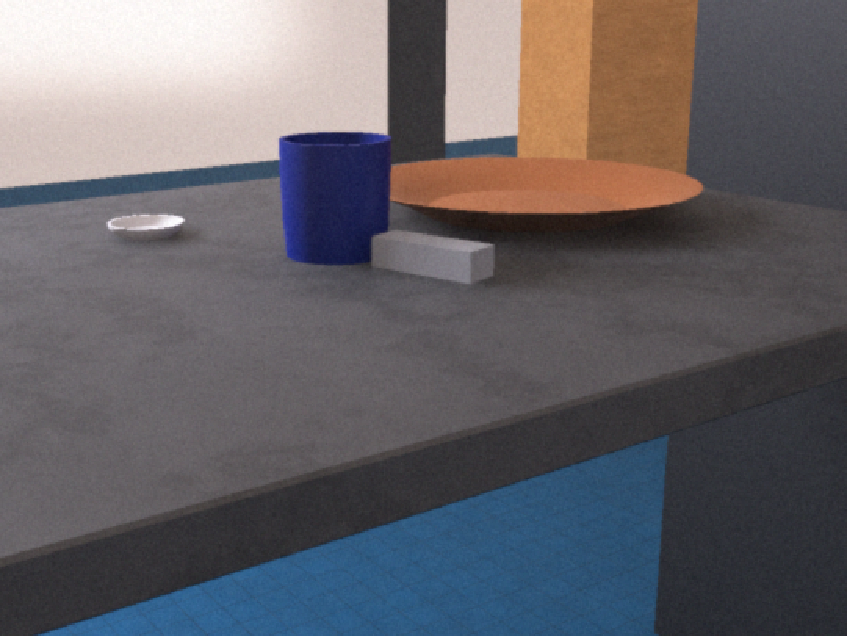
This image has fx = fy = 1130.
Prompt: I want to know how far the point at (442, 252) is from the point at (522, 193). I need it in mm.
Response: 280

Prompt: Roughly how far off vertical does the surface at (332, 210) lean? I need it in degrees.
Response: 3

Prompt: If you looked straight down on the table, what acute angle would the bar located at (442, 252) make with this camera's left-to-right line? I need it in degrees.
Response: 36

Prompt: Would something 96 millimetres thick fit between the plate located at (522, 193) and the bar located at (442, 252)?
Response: no

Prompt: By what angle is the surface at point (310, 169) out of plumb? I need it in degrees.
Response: 1

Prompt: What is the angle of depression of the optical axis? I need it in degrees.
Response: 16

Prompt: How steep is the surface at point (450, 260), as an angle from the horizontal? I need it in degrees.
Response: 90

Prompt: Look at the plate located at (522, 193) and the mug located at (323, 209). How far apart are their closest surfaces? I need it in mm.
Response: 36

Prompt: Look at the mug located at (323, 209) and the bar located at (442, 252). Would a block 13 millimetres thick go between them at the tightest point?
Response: no

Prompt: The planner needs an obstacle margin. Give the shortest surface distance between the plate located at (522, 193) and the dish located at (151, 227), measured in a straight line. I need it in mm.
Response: 134

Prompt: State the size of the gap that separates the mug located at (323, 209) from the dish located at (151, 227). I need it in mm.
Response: 75

